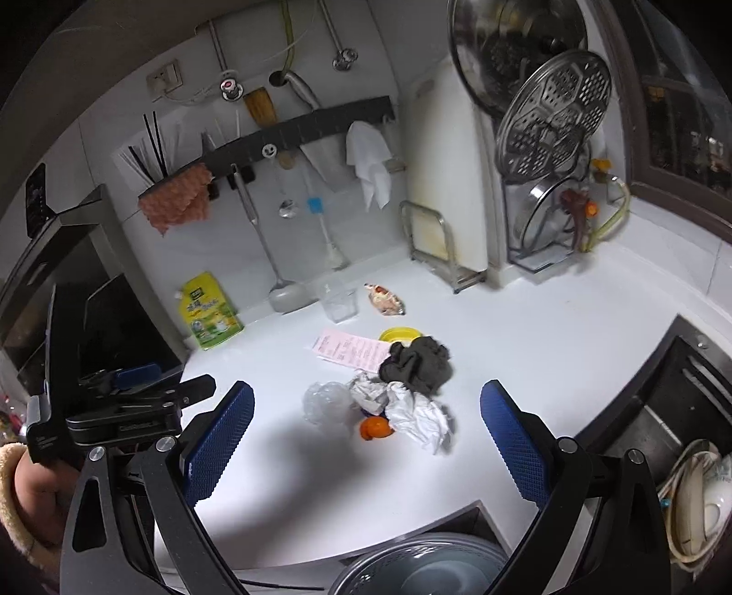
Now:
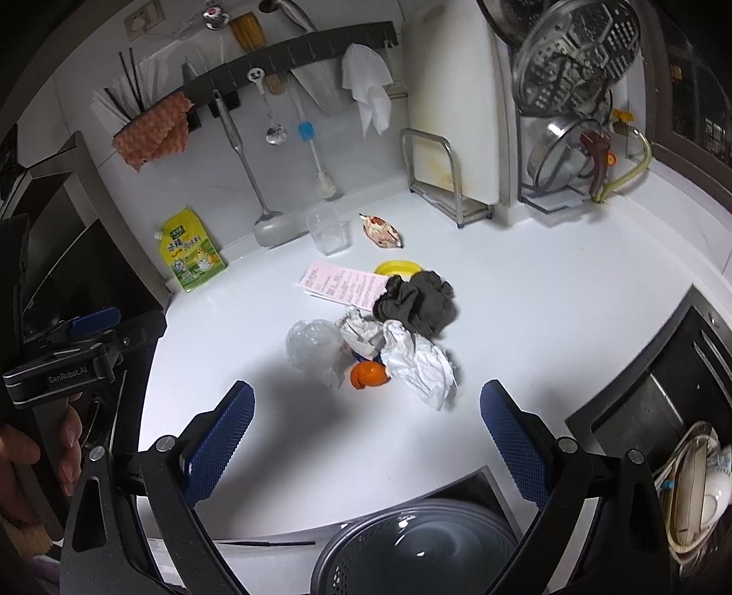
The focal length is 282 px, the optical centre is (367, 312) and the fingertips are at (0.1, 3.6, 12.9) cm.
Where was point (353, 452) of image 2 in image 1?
[363, 494]
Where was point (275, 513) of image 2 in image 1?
[296, 551]
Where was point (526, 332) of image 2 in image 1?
[514, 383]
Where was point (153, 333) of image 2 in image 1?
[206, 394]
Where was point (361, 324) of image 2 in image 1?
[368, 385]
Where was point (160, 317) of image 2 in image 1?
[210, 381]
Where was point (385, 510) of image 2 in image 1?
[391, 542]
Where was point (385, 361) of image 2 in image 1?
[389, 416]
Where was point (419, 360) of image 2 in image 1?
[418, 414]
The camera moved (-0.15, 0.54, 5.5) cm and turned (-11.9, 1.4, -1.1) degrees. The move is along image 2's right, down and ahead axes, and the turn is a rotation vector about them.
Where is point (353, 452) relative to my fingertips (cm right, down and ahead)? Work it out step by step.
Same point in image 1: (363, 494)
Lens distortion: too large to triangulate
Depth: about 26.5 cm
Right of the camera: about -1.4 cm
Down from the camera: about 14.5 cm
Offset = (right, down, depth) - fingertips = (-1.4, 14.5, 26.5) - (0.1, 3.6, 12.9) = (-1.5, 10.9, 13.6) cm
Would the fingertips close on that exact spot? no
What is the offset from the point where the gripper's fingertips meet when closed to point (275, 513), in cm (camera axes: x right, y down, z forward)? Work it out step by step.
Same point in image 1: (296, 551)
Lens distortion: too large to triangulate
Depth: about 22.9 cm
Right of the camera: about -9.8 cm
Down from the camera: about 21.3 cm
Offset = (right, down, depth) - fingertips = (-9.8, 21.3, 22.9) - (0.1, 3.6, 12.9) = (-9.9, 17.7, 10.0) cm
Would the fingertips close on that exact spot? no
